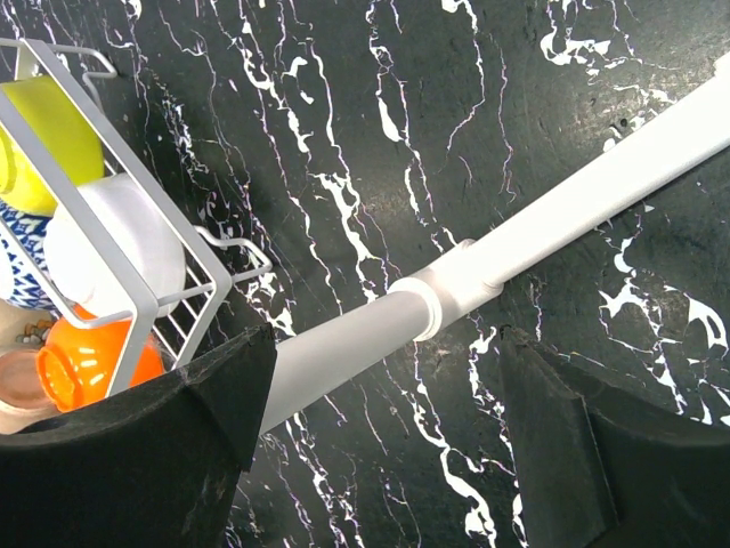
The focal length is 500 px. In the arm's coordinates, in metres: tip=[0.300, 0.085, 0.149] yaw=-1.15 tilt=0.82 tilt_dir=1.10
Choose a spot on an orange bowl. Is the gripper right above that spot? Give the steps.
Orange bowl: at (76, 359)
Going straight down, the gripper lands at: (519, 264)
Gap right in the picture ≈ -0.322 m
Gap up in the picture ≈ -0.101 m
Picture right, in the arm's axes = (cos(yaw), sin(yaw)) = (cos(-1.15), sin(-1.15)) = (0.408, -0.913)
Picture up, in the arm's axes = (-sin(yaw), cos(yaw)) = (0.913, 0.408)
Move = gap right * picture right + gap up * picture up = -0.322 * (0.408, -0.913) + (-0.101) * (0.913, 0.408) = (-0.224, 0.253) m
Goal = tip + move = (0.300, 0.085) + (-0.224, 0.253) = (0.076, 0.338) m
Distance to move = sqrt((-0.224)^2 + 0.253^2) = 0.338 m
Lined up (within 0.02 m)? 0.338 >= 0.02, so no
